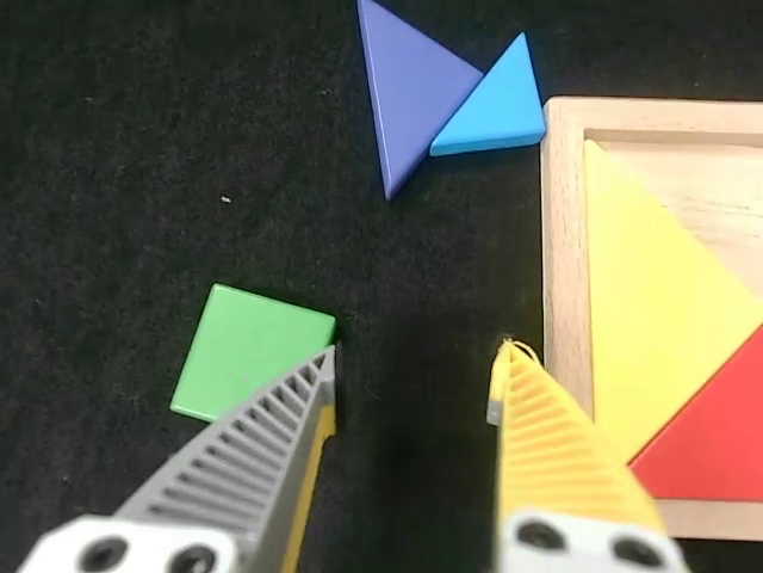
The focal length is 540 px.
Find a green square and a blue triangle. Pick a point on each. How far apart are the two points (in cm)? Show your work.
Green square: at (253, 351), depth ≈ 14.5 cm
Blue triangle: at (495, 102), depth ≈ 16.3 cm
Offset across the image ≈ 10.0 cm
Depth offset = 16.3 - 14.5 = 1.8 cm
Straight-line distance = sqrt(offset across the image^2 + depth offset^2) = sqrt(10.0^2 + 1.8^2) = 10.2 cm
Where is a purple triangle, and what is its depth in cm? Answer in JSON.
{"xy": [411, 90], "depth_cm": 16.2}
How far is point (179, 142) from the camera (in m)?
0.168
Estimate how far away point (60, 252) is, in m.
0.161
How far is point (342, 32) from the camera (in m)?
0.177
